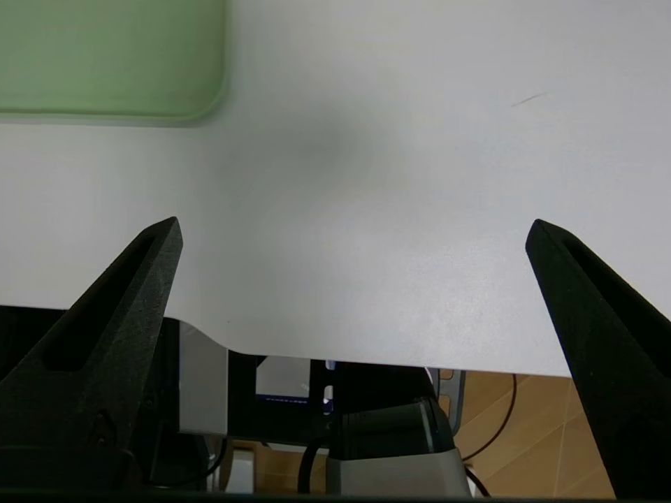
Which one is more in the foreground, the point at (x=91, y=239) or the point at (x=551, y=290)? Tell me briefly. The point at (x=551, y=290) is nearer.
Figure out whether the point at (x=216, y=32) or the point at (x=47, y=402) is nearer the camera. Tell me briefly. Going with the point at (x=47, y=402).
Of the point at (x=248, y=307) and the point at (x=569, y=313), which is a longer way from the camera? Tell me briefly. The point at (x=248, y=307), it's more distant.
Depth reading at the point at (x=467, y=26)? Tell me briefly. It's about 29.8 cm away.
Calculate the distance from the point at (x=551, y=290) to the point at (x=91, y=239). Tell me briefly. approx 32.3 cm
